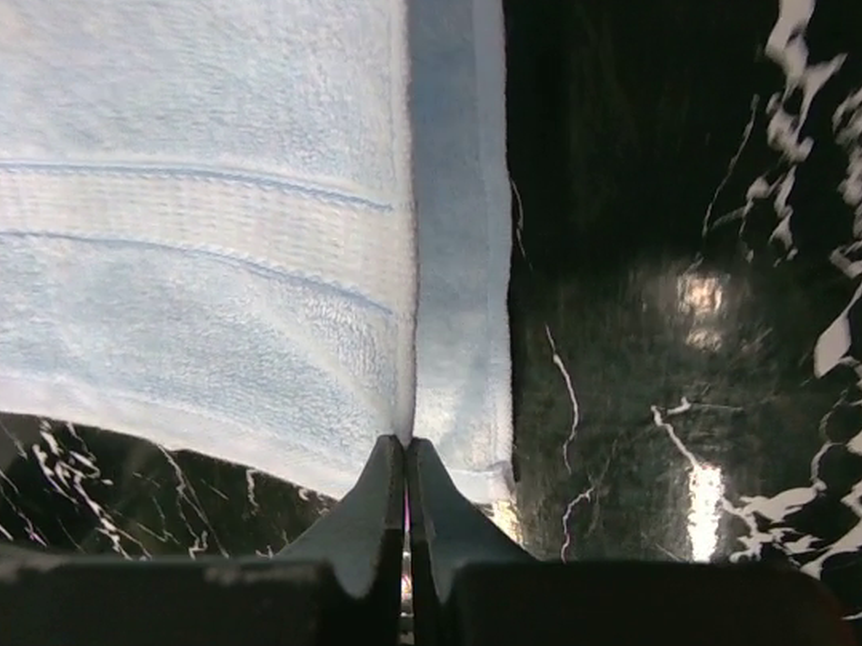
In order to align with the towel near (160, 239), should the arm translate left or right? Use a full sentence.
Compared with the jaws, the towel near (160, 239) is off to the left.
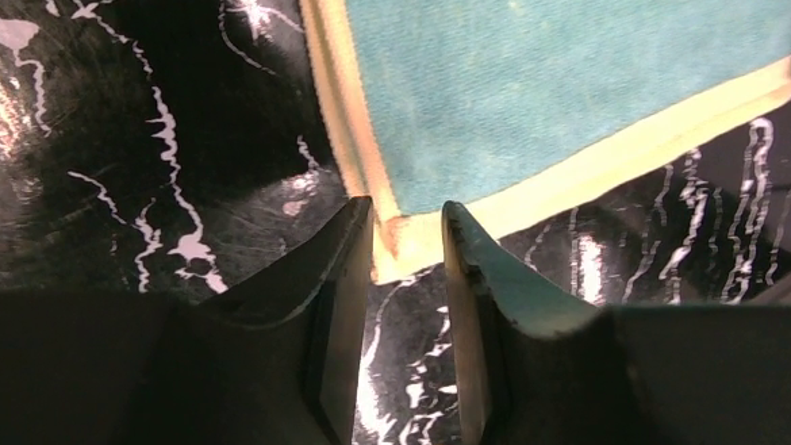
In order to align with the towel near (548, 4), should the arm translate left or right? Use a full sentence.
Compared with the jaws, the towel near (548, 4) is off to the right.
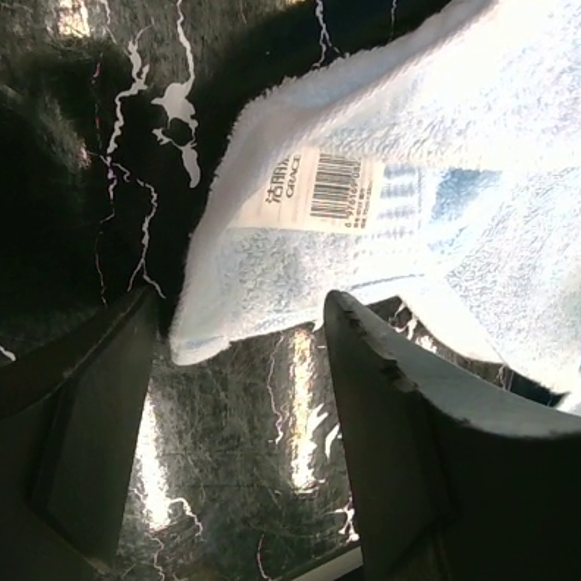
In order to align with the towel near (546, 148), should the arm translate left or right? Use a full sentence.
Compared with the jaws, the towel near (546, 148) is off to the right.
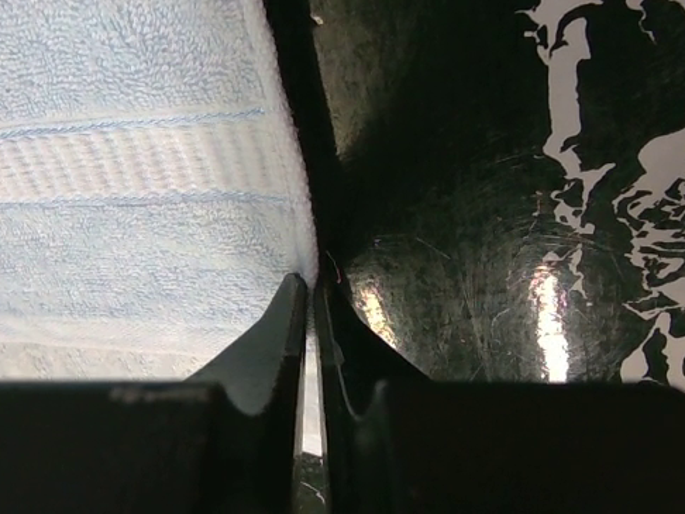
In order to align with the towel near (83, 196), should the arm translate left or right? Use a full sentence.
Compared with the jaws, the towel near (83, 196) is off to the left.
